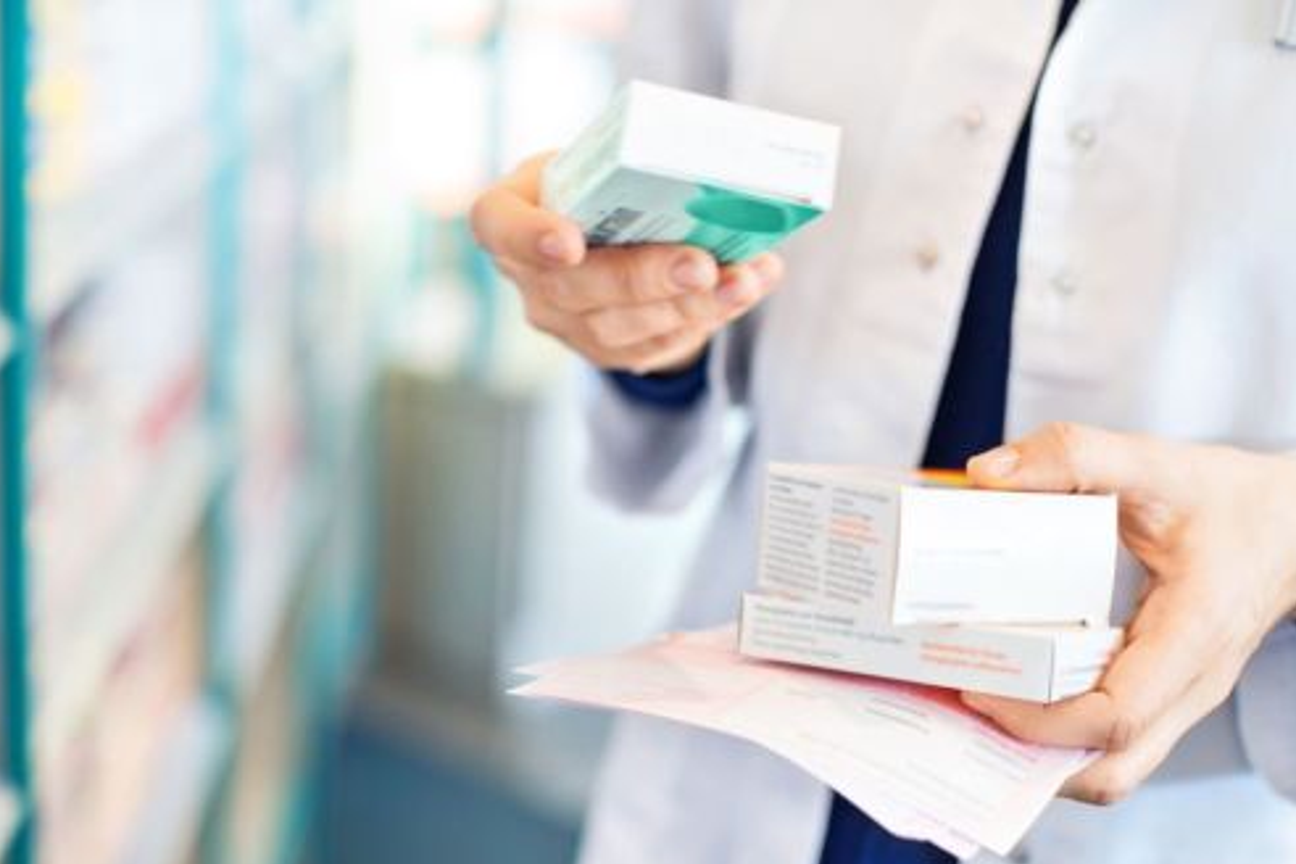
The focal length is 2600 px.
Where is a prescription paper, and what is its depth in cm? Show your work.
Location: (838, 733)
Edge pixels: (528, 670), (1049, 796)
Apparent size = √((1049 − 528)² + (796 − 670)²) = 536 px
Real size ≈ 15.3 cm
Depth = focal length × real size ÷ apparent size = 2600 × 15.3 ÷ 536 = 74.2 cm
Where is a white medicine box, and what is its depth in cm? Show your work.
Location: (933, 549)
Edge pixels: (762, 530), (1112, 567)
Apparent size = √((1112 − 762)² + (567 − 530)²) = 352 px
Real size ≈ 10.0 cm
Depth = focal length × real size ÷ apparent size = 2600 × 10.0 ÷ 352 = 73.9 cm
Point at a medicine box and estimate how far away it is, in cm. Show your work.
Location: (931, 649)
Edge pixels: (741, 630), (1102, 667)
Apparent size = √((1102 − 741)² + (667 − 630)²) = 363 px
Real size ≈ 10.4 cm
Depth = focal length × real size ÷ apparent size = 2600 × 10.4 ÷ 363 = 74.5 cm
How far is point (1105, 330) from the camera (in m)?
0.82
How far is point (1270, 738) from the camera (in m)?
0.82
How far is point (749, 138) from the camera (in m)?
0.70
